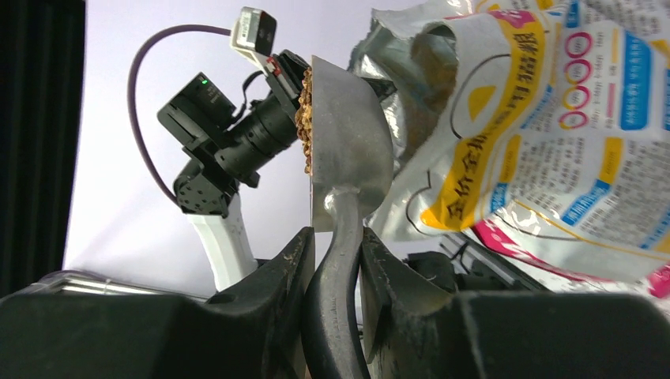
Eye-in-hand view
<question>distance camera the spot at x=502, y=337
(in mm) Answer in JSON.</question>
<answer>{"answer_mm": 31}</answer>
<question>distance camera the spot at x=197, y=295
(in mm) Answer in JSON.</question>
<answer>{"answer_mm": 862}</answer>
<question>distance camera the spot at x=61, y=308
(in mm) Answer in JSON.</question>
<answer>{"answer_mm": 34}</answer>
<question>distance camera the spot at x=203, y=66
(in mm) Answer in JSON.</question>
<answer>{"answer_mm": 752}</answer>
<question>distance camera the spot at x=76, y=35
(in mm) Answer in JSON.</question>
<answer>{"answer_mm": 1430}</answer>
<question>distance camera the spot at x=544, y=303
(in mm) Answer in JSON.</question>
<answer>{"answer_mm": 33}</answer>
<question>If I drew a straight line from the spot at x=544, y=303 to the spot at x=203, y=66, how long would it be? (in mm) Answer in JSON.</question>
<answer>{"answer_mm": 838}</answer>
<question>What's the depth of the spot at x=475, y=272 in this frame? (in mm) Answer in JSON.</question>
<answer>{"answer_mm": 627}</answer>
